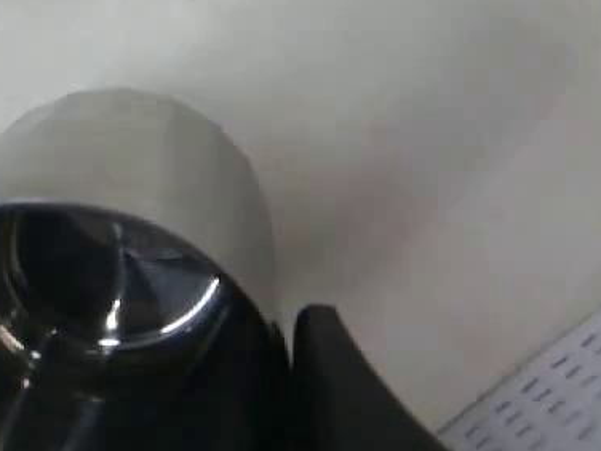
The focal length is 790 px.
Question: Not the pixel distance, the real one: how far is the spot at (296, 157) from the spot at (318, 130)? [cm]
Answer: It's about 0.9 centimeters.

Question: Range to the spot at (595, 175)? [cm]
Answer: The depth is 20.1 centimeters.

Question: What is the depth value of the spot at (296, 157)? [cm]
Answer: The spot at (296, 157) sits about 19.2 centimeters away.

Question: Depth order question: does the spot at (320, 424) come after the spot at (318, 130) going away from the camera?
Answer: no

